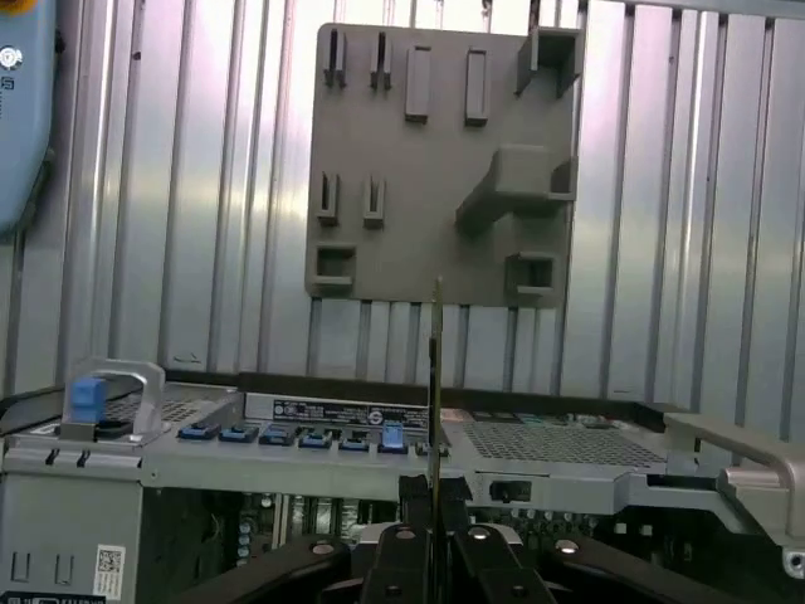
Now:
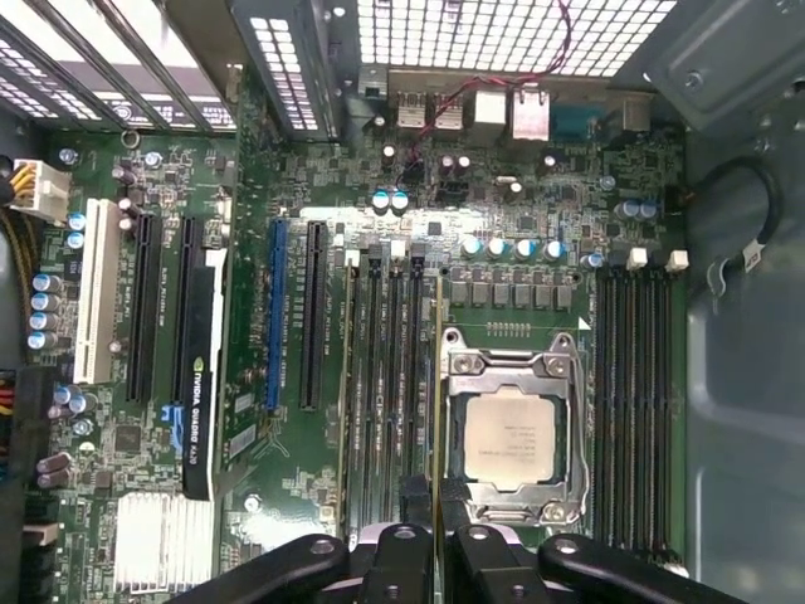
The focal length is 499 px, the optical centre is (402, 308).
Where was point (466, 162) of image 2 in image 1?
hidden
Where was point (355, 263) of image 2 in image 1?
hidden
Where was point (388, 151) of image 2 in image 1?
hidden
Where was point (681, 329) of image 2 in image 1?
hidden
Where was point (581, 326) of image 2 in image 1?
hidden
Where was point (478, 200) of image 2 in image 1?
hidden
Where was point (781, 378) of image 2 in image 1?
out of view
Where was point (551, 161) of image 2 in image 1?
hidden
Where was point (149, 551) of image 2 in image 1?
out of view
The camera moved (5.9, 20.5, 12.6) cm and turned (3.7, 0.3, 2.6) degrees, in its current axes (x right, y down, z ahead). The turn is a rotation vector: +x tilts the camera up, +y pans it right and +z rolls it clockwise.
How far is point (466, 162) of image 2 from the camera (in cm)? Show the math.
Same point in image 1: hidden, so can't triangulate
Depth ≈ 24.0 cm
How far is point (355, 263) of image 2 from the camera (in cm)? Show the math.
Same point in image 1: hidden, so can't triangulate
Depth ≈ 22.7 cm
